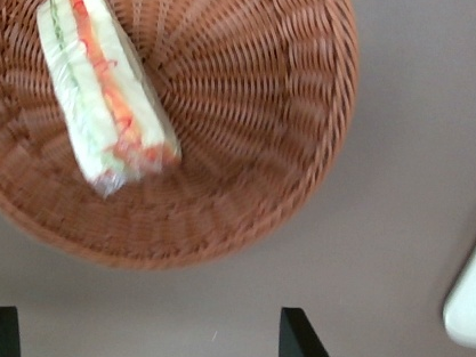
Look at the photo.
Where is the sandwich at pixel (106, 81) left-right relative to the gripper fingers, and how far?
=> Left: 3.3 cm
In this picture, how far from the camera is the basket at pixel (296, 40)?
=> 31.4 cm
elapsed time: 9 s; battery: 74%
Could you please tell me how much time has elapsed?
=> The elapsed time is 9 seconds.
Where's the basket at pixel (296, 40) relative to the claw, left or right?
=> Right
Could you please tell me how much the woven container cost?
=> I'm sorry, but I can't tell its price from the photo.
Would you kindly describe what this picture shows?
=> The picture looks down on a round reddish-brown woven basket holding what looks like a wrapped sandwich, on a plain grey surface, with part of a white object at the right edge and dark gripper tips at the bottom.
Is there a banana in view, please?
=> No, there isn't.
